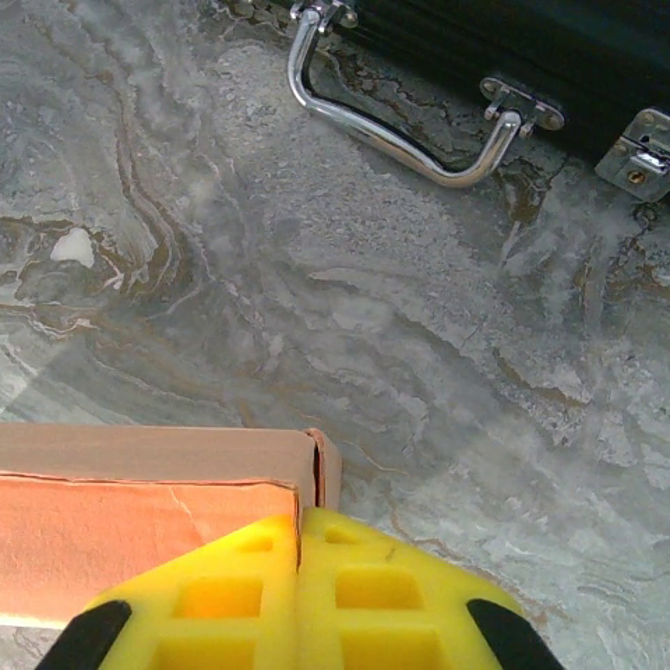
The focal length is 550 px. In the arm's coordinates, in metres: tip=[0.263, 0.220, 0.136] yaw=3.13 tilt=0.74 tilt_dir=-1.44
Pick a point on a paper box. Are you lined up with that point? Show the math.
Paper box: at (69, 524)
Spot straight below the gripper: (337, 518)
Offset right in the picture ≈ -0.051 m
Offset up in the picture ≈ 0.002 m
Picture right, in the arm's axes = (cos(yaw), sin(yaw)) = (cos(3.13), sin(3.13)) = (-1.000, 0.012)
Picture up, in the arm's axes = (-sin(yaw), cos(yaw)) = (-0.012, -1.000)
Move = offset right × picture right + offset up × picture up = -0.051 × (-1.000, 0.012) + 0.002 × (-0.012, -1.000) = (0.051, -0.003) m
New position = tip + move = (0.263, 0.220) + (0.051, -0.003) = (0.314, 0.217) m
Distance to move = √(0.051² + (-0.003)²) = 0.051 m
Lined up (within 0.02 m)? 0.051 ≥ 0.02, so no
